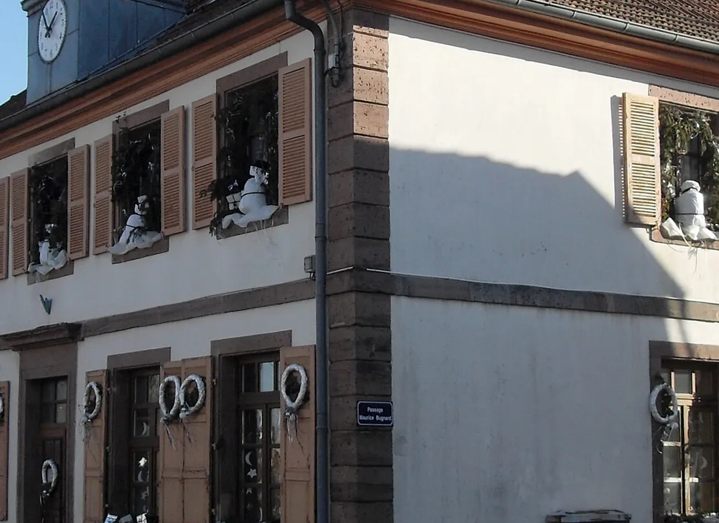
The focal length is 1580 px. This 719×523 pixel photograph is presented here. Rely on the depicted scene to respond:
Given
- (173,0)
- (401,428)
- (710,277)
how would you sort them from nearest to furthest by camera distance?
(401,428), (710,277), (173,0)

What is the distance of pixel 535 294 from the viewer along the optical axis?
573 inches

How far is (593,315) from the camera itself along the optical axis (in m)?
15.0

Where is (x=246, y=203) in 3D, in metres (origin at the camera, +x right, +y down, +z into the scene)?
(-1.06, -0.54, 14.81)

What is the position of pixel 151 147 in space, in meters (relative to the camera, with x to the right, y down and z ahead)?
(-2.22, -1.22, 16.83)

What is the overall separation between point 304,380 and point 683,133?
496cm

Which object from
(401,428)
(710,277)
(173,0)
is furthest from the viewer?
(173,0)

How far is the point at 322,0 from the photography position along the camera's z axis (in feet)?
45.1

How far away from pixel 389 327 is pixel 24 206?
753 cm

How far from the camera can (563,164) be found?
49.3ft

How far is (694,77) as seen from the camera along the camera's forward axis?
53.2ft

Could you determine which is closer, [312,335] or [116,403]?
[312,335]

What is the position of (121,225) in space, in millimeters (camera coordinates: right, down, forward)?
(-2600, -392, 17249)

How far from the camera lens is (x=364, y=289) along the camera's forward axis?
13.3 metres

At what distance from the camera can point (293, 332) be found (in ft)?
46.2

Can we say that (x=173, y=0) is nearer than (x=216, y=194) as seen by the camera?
No

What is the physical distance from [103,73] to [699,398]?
7142mm

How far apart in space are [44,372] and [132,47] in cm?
406

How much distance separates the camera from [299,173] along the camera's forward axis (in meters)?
14.1

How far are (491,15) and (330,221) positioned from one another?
8.14ft

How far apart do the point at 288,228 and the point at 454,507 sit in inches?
114

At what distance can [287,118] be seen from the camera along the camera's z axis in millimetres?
14339
